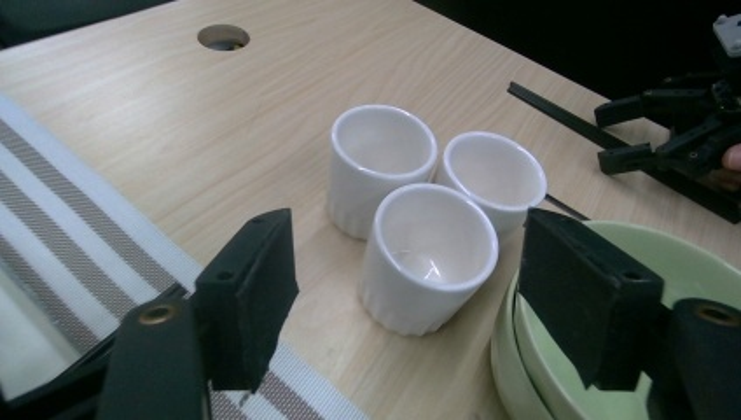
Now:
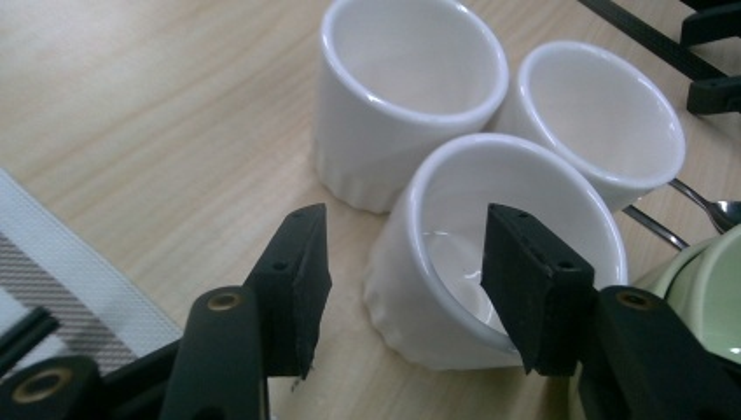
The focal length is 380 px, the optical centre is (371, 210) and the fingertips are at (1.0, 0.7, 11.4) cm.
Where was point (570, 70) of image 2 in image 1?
[480, 147]
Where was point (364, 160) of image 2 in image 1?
[355, 203]
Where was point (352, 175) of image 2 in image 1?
[350, 215]
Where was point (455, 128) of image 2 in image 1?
[402, 181]
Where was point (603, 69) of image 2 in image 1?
[495, 144]
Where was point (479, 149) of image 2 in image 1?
[413, 192]
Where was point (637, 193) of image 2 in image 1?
[514, 215]
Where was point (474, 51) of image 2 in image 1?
[417, 138]
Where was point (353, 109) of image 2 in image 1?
[347, 173]
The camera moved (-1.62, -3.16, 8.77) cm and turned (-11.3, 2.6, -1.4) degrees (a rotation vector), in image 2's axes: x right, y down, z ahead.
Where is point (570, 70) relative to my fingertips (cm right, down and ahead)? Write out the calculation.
In image 1: (480, 147)
Lens distortion: small
With the camera's turn undone = (480, 147) rotated by (11.3, -2.6, 1.4) degrees = (469, 70)
Disparity in x = 469 − 570 = -101 px
Pixels from centre = 469 − 371 = 98 px
Depth = (focal length × move right − pixels from centre × move ahead) / disparity = (380 × (-1.62) − 98 × 8.77) / (-101) = (-615.6 − 859.46) / (-101) = -1475.06 / (-101) = 14.6 cm
Right of the camera = (x − centre x) × depth / focal length = (570 − 371) × 14.6 / 380 = 7.6 cm
Down from the camera = (y − centre y) × depth / focal length = (70 − 210) × 14.6 / 380 = -5.4 cm
From the fingertips = (right, down, depth) − fingertips = (7.6, -5.4, 14.6) − (1.0, 0.7, 11.4) = (6.6, -6.1, 3.2) cm
Is that point where the fingertips would close? no
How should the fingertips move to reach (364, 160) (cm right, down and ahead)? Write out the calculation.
In image 1: (355, 203)
Lens distortion: small
With the camera's turn undone = (355, 203) rotated by (11.3, -2.6, 1.4) degrees = (338, 126)
Disparity in y = 126 − 160 = -34 px
Pixels from centre = 126 − 210 = -84 px
Depth = (focal length × move down − pixels from centre × move ahead) / disparity = (380 × (-3.16) − (-84) × 8.77) / (-34) = (-1200.8 − (-736.68)) / (-34) = -464.12 / (-34) = 13.7 cm
Right of the camera = (x − centre x) × depth / focal length = (364 − 371) × 13.7 / 380 = -0.3 cm
Down from the camera = (y − centre y) × depth / focal length = (160 − 210) × 13.7 / 380 = -1.8 cm
From the fingertips = (right, down, depth) − fingertips = (-0.3, -1.8, 13.7) − (1.0, 0.7, 11.4) = (-1.3, -2.5, 2.3) cm
Is that point where the fingertips would close? no
